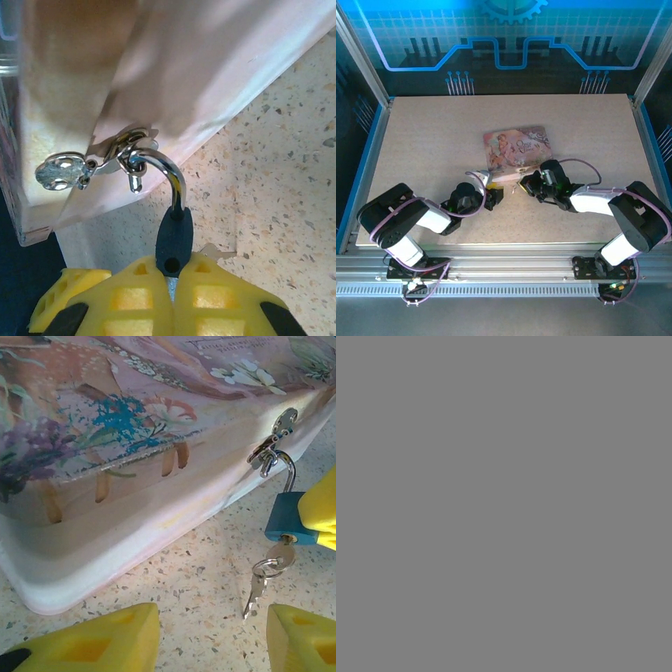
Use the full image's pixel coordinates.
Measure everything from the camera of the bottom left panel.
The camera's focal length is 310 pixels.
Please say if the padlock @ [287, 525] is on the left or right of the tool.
right
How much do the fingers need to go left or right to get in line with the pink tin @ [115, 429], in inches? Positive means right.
-1
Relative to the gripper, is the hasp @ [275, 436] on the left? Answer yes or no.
No
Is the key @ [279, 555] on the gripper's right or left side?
right
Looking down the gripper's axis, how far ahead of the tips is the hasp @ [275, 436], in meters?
0.09
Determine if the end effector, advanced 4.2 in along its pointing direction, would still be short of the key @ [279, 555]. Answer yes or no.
No
